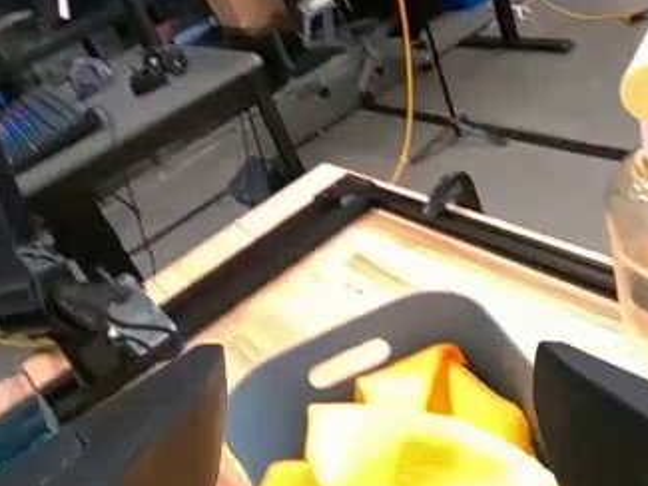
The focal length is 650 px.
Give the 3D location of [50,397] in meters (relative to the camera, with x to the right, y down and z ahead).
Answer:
(-0.304, 0.172, 0.715)

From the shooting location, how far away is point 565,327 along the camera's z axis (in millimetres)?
539

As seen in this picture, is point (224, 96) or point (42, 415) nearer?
point (42, 415)

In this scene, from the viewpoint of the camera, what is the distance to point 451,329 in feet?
1.451

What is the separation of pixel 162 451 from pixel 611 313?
0.525 metres

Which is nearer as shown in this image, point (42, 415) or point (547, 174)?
point (42, 415)

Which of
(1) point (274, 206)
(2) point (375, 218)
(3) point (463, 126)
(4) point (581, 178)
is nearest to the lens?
(2) point (375, 218)

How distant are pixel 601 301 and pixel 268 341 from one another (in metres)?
0.328

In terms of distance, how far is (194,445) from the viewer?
87 millimetres

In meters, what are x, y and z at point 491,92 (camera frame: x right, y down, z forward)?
(0.818, -0.732, 3.168)

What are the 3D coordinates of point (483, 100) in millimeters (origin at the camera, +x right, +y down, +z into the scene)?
(767, -683, 3120)

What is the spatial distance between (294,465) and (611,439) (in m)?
0.321

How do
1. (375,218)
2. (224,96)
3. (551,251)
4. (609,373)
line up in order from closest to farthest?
1. (609,373)
2. (551,251)
3. (375,218)
4. (224,96)

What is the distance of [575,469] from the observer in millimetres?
91

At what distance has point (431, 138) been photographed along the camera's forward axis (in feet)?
9.846

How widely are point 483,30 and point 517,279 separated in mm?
3620

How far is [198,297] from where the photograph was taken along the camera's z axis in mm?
790

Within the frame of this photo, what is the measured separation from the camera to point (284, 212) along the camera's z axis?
90.2cm

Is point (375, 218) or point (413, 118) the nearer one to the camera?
point (375, 218)

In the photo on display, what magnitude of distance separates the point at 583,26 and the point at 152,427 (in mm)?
3805

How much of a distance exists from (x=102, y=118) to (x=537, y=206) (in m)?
1.606

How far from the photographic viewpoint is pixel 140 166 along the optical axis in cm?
104.1

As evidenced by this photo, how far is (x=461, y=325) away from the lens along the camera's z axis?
1.437 feet
